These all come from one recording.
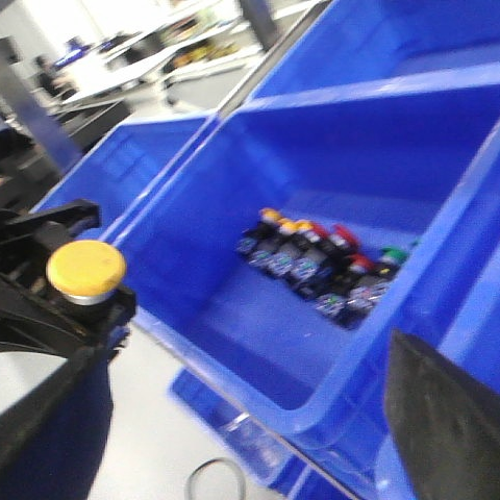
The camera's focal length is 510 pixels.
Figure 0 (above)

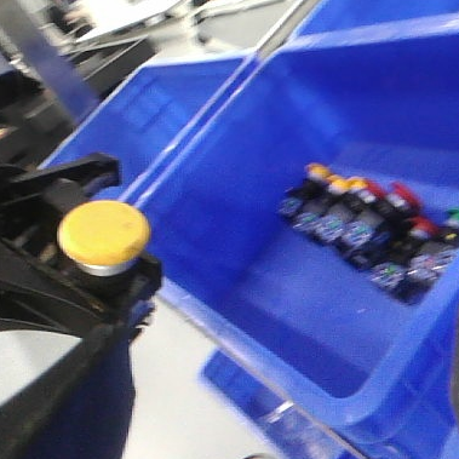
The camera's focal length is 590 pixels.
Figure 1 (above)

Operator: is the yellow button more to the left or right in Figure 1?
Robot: left
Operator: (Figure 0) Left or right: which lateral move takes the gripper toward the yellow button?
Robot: left
